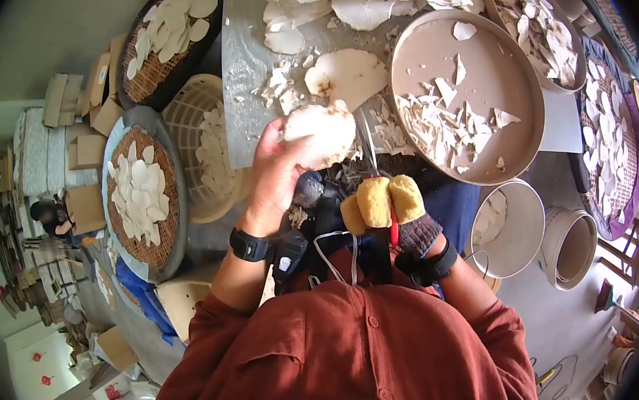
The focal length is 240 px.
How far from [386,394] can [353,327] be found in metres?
0.075

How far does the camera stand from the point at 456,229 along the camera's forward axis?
37.0 cm

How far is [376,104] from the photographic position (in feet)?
1.227

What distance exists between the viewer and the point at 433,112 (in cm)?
33.4

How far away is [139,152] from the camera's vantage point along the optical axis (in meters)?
0.838

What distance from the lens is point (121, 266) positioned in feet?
4.031

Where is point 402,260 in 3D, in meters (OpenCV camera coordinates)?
(0.124, 0.090, 0.331)

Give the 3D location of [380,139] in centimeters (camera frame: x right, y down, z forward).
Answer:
(10.5, -10.3, 38.5)

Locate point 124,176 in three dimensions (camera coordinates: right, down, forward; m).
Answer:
(-0.889, -0.113, 0.811)

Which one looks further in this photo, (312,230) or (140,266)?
(140,266)

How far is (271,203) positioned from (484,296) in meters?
0.314

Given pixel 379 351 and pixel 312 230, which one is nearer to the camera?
pixel 379 351

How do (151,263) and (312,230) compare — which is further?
(151,263)

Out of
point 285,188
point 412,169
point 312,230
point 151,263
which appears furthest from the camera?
point 151,263

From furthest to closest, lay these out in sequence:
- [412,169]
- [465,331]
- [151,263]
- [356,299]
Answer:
[151,263], [412,169], [356,299], [465,331]

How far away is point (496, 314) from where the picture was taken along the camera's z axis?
22.6 cm

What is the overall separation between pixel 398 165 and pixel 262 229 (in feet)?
1.443

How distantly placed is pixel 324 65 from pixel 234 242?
1.058 feet

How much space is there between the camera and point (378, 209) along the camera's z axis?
26.4 centimetres

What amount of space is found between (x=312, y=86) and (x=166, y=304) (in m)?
1.090

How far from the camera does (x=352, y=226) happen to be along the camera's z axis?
36.5cm

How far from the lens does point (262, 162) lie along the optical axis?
279mm

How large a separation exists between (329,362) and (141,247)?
1200mm
